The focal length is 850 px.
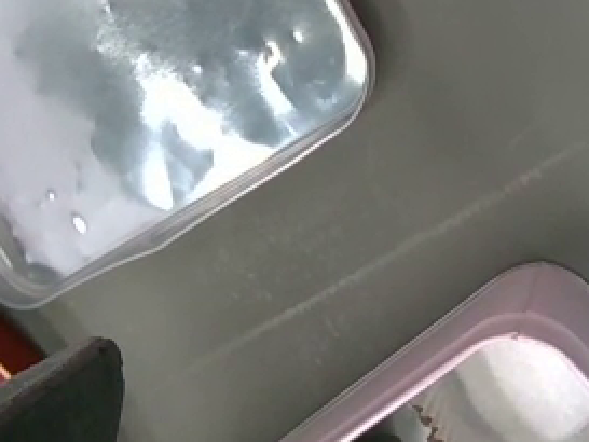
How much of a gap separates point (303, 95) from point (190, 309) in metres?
0.096

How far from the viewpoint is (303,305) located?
30.4cm

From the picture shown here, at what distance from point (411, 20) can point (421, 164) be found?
4.6 centimetres

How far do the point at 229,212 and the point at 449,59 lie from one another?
9.7cm

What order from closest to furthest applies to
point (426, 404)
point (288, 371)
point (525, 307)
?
1. point (525, 307)
2. point (426, 404)
3. point (288, 371)

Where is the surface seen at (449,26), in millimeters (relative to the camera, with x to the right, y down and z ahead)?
(48, -59, 257)

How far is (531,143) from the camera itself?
0.257 meters

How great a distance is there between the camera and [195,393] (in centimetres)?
33.3

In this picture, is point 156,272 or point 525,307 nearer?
point 525,307

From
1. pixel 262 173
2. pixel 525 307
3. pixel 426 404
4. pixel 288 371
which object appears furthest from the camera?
pixel 288 371

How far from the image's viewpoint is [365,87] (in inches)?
10.48

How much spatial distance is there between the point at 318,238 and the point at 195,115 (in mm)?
59

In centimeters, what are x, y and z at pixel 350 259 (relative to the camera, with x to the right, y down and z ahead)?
(2.0, 1.3, 29.2)

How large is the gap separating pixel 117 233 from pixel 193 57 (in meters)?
0.075

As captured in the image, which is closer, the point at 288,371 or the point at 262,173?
the point at 262,173

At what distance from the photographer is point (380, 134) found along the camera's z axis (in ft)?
0.902

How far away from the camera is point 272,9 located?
0.892 ft

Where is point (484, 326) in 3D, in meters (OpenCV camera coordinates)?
(0.053, 0.029, 0.230)

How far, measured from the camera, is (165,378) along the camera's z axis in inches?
13.26

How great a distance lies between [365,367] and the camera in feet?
0.988

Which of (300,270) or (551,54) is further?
(300,270)

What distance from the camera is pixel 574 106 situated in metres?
0.249

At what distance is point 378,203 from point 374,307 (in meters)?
0.038
